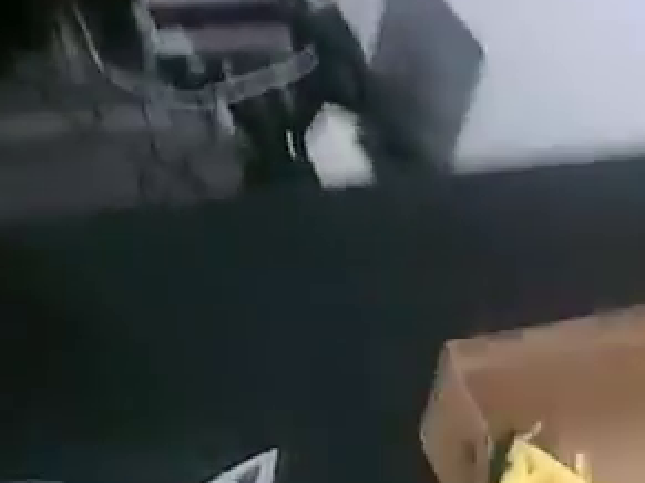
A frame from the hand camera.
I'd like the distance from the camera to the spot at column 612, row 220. About 56.7 centimeters.
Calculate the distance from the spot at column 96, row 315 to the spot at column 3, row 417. 7.1 centimeters
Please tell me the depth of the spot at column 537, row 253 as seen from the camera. Maybe 54.2 centimeters.
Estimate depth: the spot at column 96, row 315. 49.2 centimeters.
